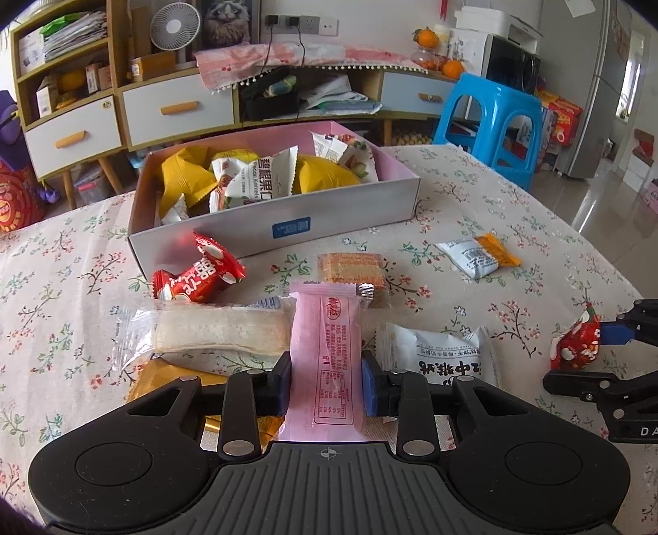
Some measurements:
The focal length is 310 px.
Prompt: Estimate the distance between the camera and the spot at [307, 378]. (Unit: cm)
Response: 13.0

Prompt: What's nearer the camera in this picture, the spot at [190, 334] or the spot at [306, 342]?
Response: spot at [306, 342]

Prompt: Give the depth of the spot at [517, 425] relative to the camera. (Unit: cm)
Response: 6.1

Prompt: Nearer to camera: the spot at [385, 156], or the spot at [362, 120]?
Response: spot at [385, 156]

Prompt: How far is the spot at [307, 378] to the spot at [385, 156] in cm?
Response: 25.1

Prompt: camera to the spot at [182, 335] distance pls
(Unit: cm)
Response: 16.0

